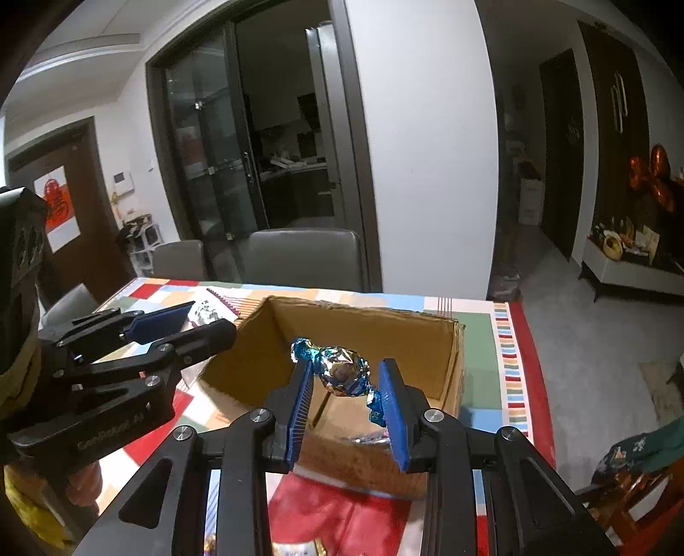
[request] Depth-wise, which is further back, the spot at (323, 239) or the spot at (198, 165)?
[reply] The spot at (198, 165).
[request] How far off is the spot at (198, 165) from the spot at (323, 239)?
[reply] Roughly 1.511 meters.
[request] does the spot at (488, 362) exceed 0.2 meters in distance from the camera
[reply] Yes.
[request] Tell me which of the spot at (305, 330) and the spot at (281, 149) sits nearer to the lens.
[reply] The spot at (305, 330).
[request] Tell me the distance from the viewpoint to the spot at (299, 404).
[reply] Roughly 0.087 meters.
